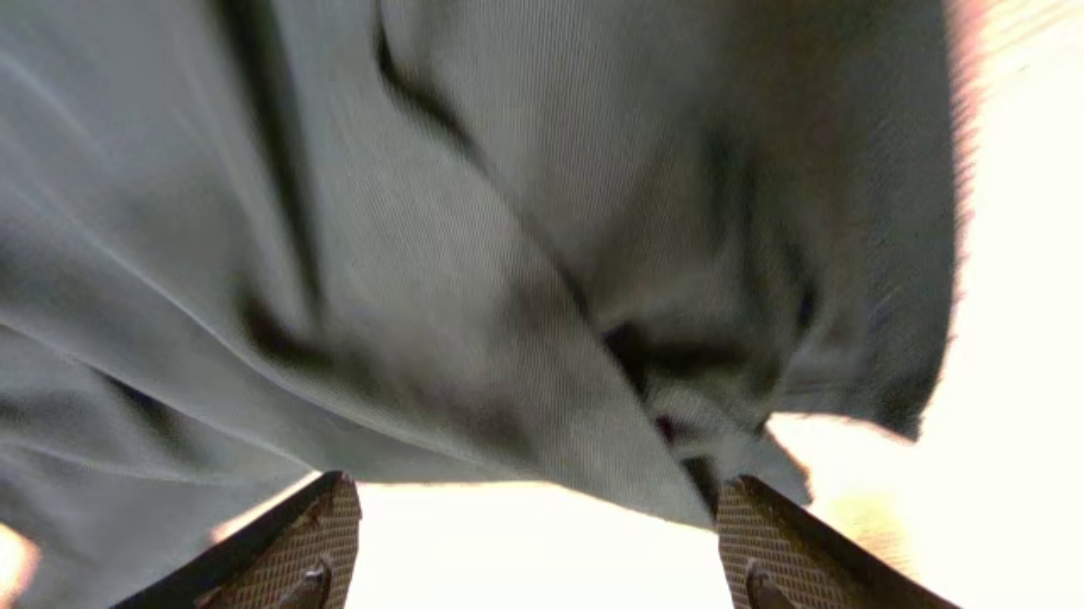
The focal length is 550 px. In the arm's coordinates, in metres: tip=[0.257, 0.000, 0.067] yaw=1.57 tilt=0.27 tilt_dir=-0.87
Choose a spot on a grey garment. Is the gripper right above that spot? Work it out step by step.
Grey garment: pixel (431, 242)
Spot straight below the gripper: (591, 285)
Error right in the image ~ -0.044 m
Error up in the image ~ 0.011 m
Image right, in the arm's axes = (cos(yaw), sin(yaw)) = (cos(1.57), sin(1.57)) = (0.001, 1.000)
Image up, in the arm's axes = (-sin(yaw), cos(yaw)) = (-1.000, 0.001)
Move = error right * image right + error up * image up = -0.044 * (0.001, 1.000) + 0.011 * (-1.000, 0.001) = (-0.011, -0.044) m
Goal = tip + move = (0.257, 0.000) + (-0.011, -0.044) = (0.246, -0.044) m
Distance to move = sqrt((-0.011)**2 + (-0.044)**2) = 0.045 m
Lined up (within 0.02 m)? 0.045 >= 0.02, so no
